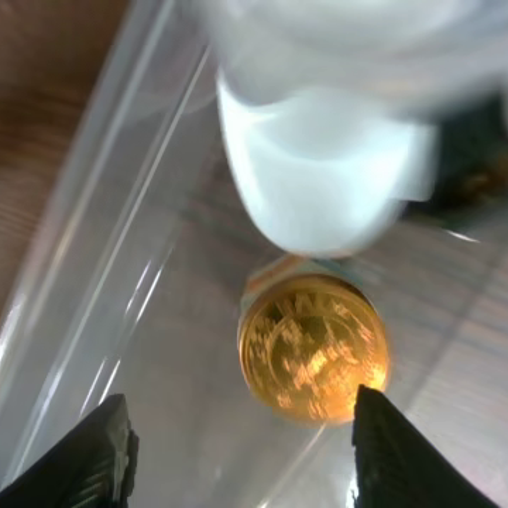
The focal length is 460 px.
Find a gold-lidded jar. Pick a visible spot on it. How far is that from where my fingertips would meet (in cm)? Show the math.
Where the fingertips would meet: at (222, 420), depth ≈ 9.5 cm
Gold-lidded jar: at (313, 339), depth ≈ 11.8 cm
Ahead = object depth − fingertip depth = 11.8 − 9.5 = 2.3 cm
Right of the fingertips ≈ 2.4 cm
Down from the fingertips ≈ -1.2 cm
Straight-line distance = √(ahead² + right² + down²) = √(2.3² + 2.4² + (-1.2)²) = 3.5 cm
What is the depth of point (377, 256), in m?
0.169
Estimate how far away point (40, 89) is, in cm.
16.8
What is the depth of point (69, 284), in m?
0.180
